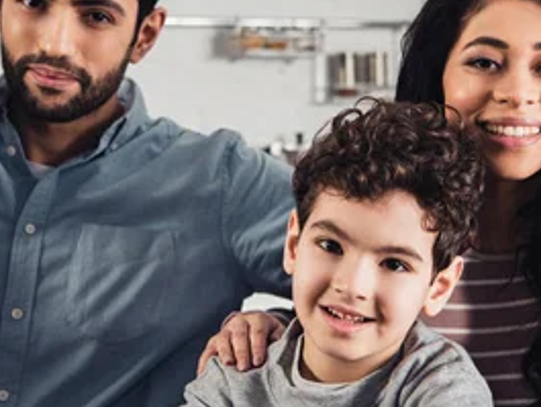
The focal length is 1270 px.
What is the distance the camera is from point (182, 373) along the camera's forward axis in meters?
1.91

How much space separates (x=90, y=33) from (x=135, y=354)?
478 millimetres

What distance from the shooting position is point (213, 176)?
198 cm

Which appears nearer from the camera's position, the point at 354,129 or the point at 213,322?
the point at 354,129

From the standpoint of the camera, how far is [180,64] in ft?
14.2

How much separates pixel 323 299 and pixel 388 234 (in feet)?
0.32

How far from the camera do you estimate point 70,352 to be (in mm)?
1868

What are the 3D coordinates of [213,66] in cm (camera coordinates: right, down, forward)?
(-20, -47, 437)

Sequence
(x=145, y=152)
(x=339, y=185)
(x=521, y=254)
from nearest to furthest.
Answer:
(x=339, y=185), (x=521, y=254), (x=145, y=152)

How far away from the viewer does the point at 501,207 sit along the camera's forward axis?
5.57ft

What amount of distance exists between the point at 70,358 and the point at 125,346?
0.27 ft

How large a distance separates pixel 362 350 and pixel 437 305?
5.6 inches

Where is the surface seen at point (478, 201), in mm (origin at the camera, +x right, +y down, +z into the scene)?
(234, -2, 1434)

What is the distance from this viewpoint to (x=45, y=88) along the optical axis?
6.05 feet

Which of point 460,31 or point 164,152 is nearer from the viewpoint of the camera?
point 460,31

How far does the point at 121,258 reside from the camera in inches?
75.2

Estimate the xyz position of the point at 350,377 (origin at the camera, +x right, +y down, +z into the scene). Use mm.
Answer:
(85, 187, 1360)

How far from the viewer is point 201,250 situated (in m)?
1.93

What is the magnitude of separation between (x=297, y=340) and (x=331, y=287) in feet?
0.49

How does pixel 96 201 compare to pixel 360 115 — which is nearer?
pixel 360 115

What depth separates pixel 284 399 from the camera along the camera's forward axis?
1353mm

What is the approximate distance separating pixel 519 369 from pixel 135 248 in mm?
626

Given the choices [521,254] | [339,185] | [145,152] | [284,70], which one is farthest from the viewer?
[284,70]
